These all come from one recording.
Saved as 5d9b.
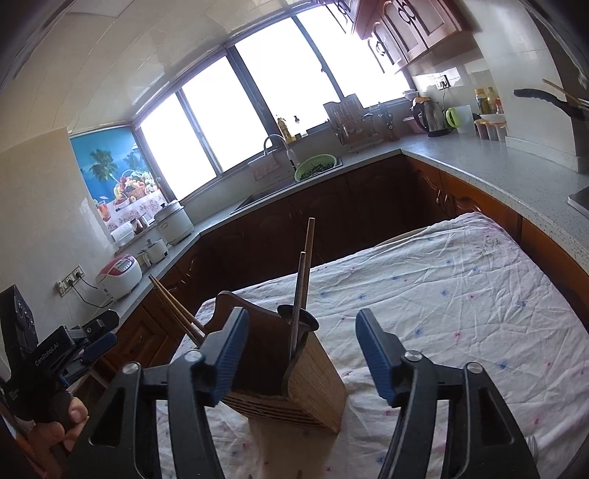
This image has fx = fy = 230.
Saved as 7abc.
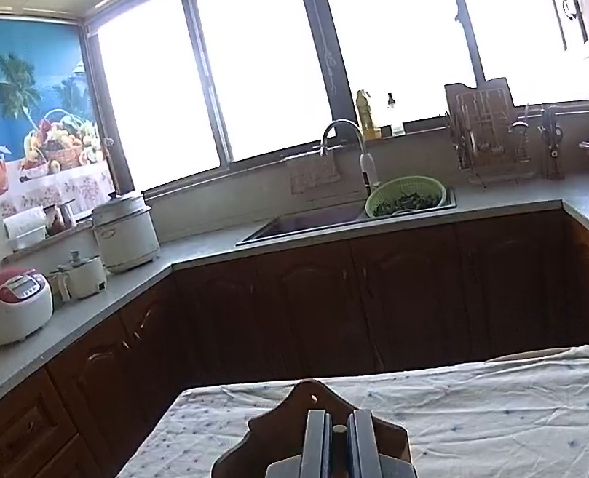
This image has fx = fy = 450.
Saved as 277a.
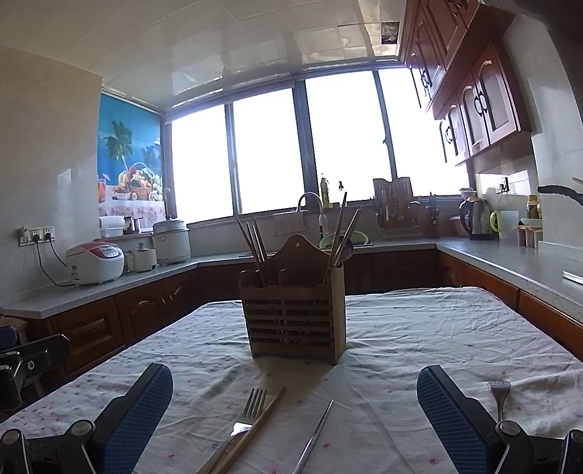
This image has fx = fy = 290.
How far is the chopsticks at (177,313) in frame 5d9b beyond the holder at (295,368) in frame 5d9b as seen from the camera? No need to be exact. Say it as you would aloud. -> eight centimetres
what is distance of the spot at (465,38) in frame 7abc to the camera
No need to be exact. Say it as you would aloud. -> one hundred eighty-five centimetres
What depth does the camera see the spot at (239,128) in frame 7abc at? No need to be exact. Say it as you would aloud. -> two hundred thirty-two centimetres
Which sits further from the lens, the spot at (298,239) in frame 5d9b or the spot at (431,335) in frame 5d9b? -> the spot at (298,239) in frame 5d9b
